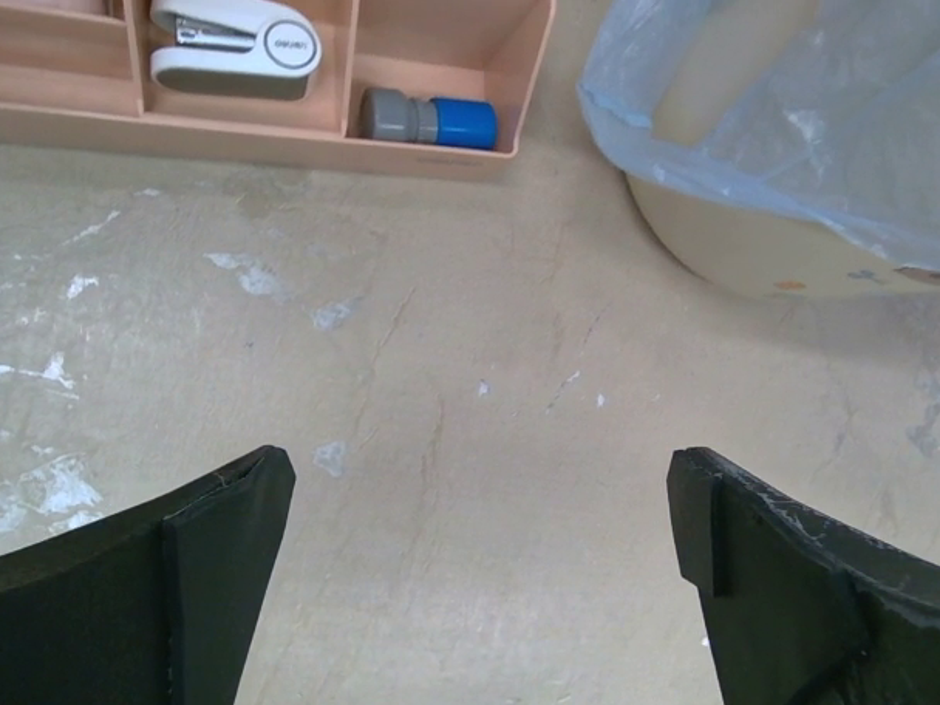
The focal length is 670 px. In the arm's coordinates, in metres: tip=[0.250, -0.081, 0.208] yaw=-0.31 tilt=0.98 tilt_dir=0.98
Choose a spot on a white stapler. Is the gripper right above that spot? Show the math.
White stapler: at (232, 37)
Spot straight below the gripper: (354, 434)
Offset right in the picture ≈ -0.062 m
Offset up in the picture ≈ 0.163 m
Picture right, in the arm's axes = (cos(yaw), sin(yaw)) = (cos(-0.31), sin(-0.31)) = (0.952, -0.305)
Picture up, in the arm's axes = (-sin(yaw), cos(yaw)) = (0.305, 0.952)
Move = offset right × picture right + offset up × picture up = -0.062 × (0.952, -0.305) + 0.163 × (0.305, 0.952) = (-0.009, 0.174) m
Goal = tip + move = (0.250, -0.081) + (-0.009, 0.174) = (0.241, 0.093) m
Length of the move = √((-0.009)² + 0.174²) = 0.174 m
Lined up (within 0.02 m)? 0.174 ≥ 0.02, so no
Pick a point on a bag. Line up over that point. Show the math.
Bag: at (909, 112)
Spot straight below the gripper: (354, 434)
Offset right in the picture ≈ 0.143 m
Offset up in the picture ≈ 0.107 m
Picture right, in the arm's axes = (cos(yaw), sin(yaw)) = (cos(-0.31), sin(-0.31)) = (0.952, -0.305)
Picture up, in the arm's axes = (-sin(yaw), cos(yaw)) = (0.305, 0.952)
Move = offset right × picture right + offset up × picture up = 0.143 × (0.952, -0.305) + 0.107 × (0.305, 0.952) = (0.169, 0.058) m
Goal = tip + move = (0.250, -0.081) + (0.169, 0.058) = (0.419, -0.023) m
Length of the move = √(0.169² + 0.058²) = 0.179 m
Lined up already (within 0.02 m)? 0.179 ≥ 0.02, so no
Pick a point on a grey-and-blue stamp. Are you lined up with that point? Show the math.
Grey-and-blue stamp: at (432, 122)
Spot straight below the gripper: (354, 434)
Offset right in the picture ≈ 0.028 m
Offset up in the picture ≈ 0.150 m
Picture right, in the arm's axes = (cos(yaw), sin(yaw)) = (cos(-0.31), sin(-0.31)) = (0.952, -0.305)
Picture up, in the arm's axes = (-sin(yaw), cos(yaw)) = (0.305, 0.952)
Move = offset right × picture right + offset up × picture up = 0.028 × (0.952, -0.305) + 0.150 × (0.305, 0.952) = (0.072, 0.134) m
Goal = tip + move = (0.250, -0.081) + (0.072, 0.134) = (0.322, 0.053) m
Length of the move = √(0.072² + 0.134²) = 0.152 m
Lined up (within 0.02 m)? 0.152 ≥ 0.02, so no
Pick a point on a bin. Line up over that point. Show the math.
Bin: at (755, 257)
Spot straight below the gripper: (354, 434)
Offset right in the picture ≈ 0.187 m
Offset up in the picture ≈ 0.089 m
Picture right, in the arm's axes = (cos(yaw), sin(yaw)) = (cos(-0.31), sin(-0.31)) = (0.952, -0.305)
Picture up, in the arm's axes = (-sin(yaw), cos(yaw)) = (0.305, 0.952)
Move = offset right × picture right + offset up × picture up = 0.187 × (0.952, -0.305) + 0.089 × (0.305, 0.952) = (0.205, 0.028) m
Goal = tip + move = (0.250, -0.081) + (0.205, 0.028) = (0.455, -0.053) m
Length of the move = √(0.205² + 0.028²) = 0.207 m
Lined up already (within 0.02 m)? 0.207 ≥ 0.02, so no
